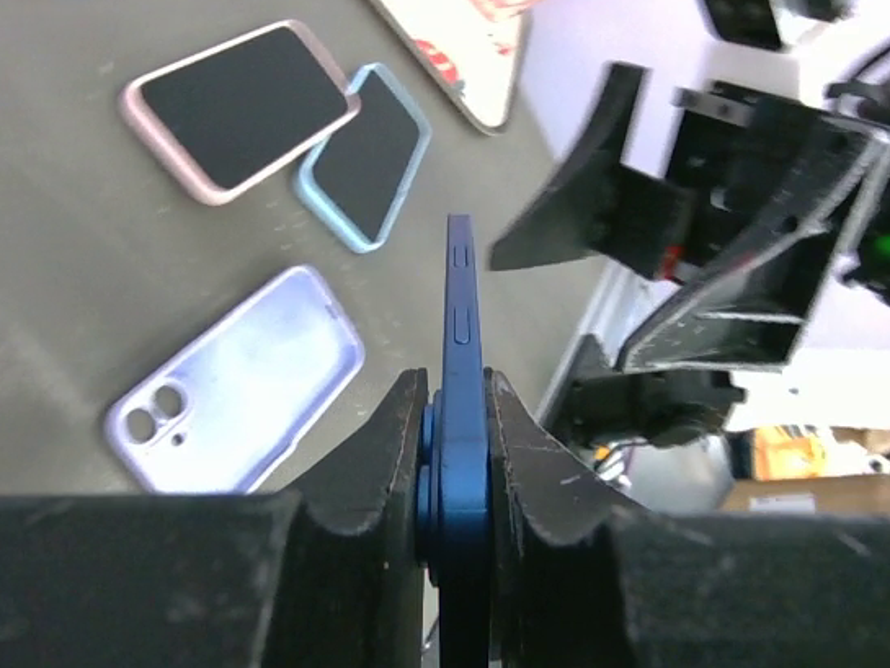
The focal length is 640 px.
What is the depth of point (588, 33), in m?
0.731
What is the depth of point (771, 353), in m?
0.265
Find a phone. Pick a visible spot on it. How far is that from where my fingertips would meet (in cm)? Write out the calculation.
Where the fingertips would meet: pixel (455, 385), depth ~ 14.9 cm
Phone: pixel (226, 115), depth ~ 35.9 cm
Ahead = object depth - fingertip depth = 35.9 - 14.9 = 21.0 cm
Right of the fingertips ~ -12.8 cm
Down from the fingertips ~ -12.5 cm
Total distance = sqrt(ahead**2 + right**2 + down**2) = sqrt(21.0**2 + (-12.8)**2 + (-12.5)**2) = 27.6 cm
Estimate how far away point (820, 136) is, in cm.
23.5
